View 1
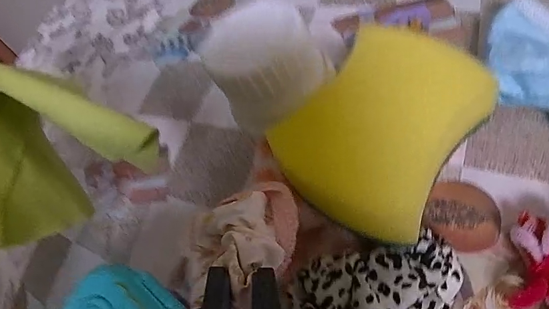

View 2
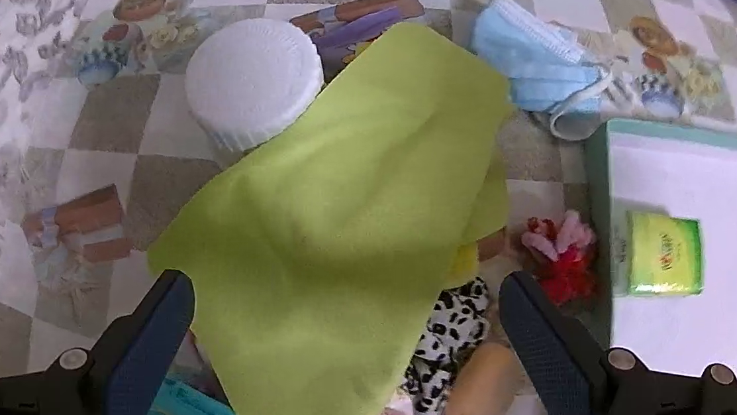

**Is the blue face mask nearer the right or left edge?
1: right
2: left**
1: right

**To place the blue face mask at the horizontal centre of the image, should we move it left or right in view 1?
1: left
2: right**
1: left

